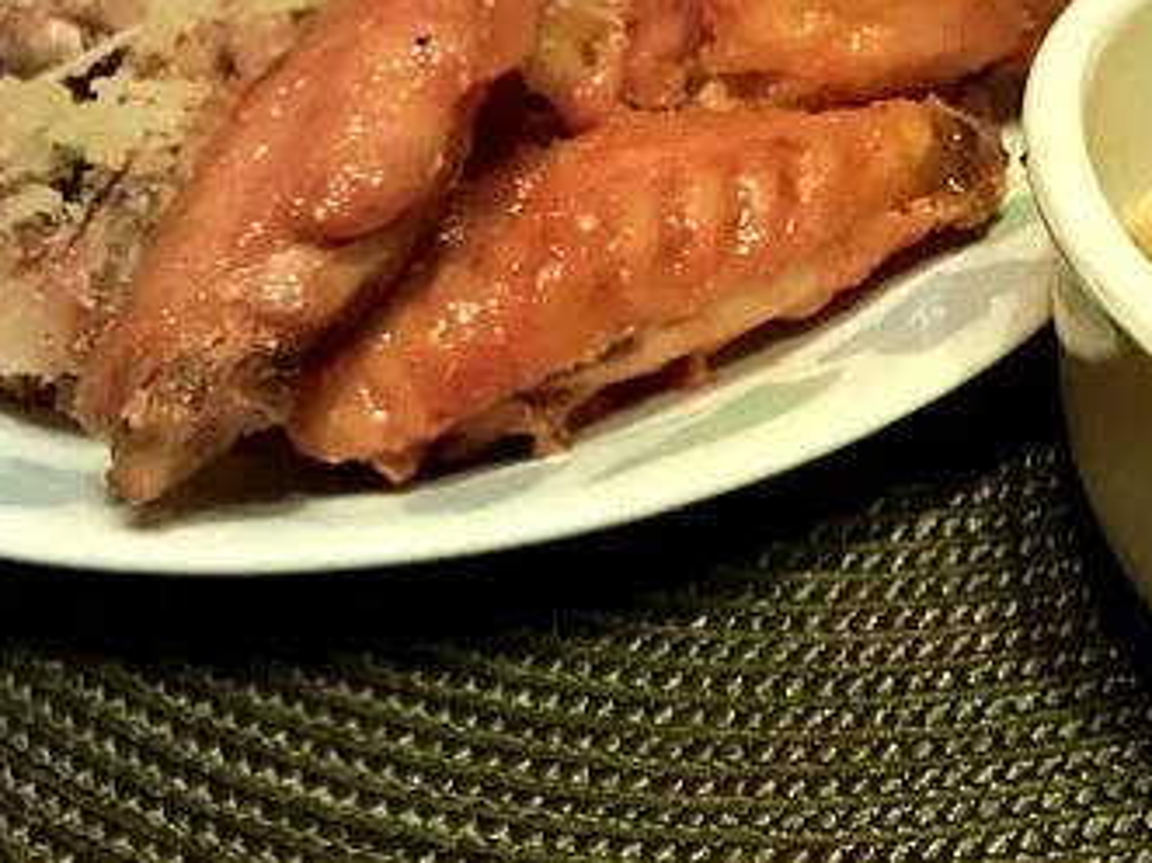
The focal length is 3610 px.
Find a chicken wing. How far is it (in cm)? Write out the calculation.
Location: (631, 269)
Opposite edges: (290, 415), (979, 123)
Size in the image = √((979 - 290)² + (415 - 123)²) = 748 px
Actual size ≈ 9.2 cm
Distance from the camera = focal length · actual size / size in the image = 3610 · 9.2 / 748 = 44.4 cm
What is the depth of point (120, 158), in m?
0.459
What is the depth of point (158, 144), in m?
0.460
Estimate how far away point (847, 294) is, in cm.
46.3
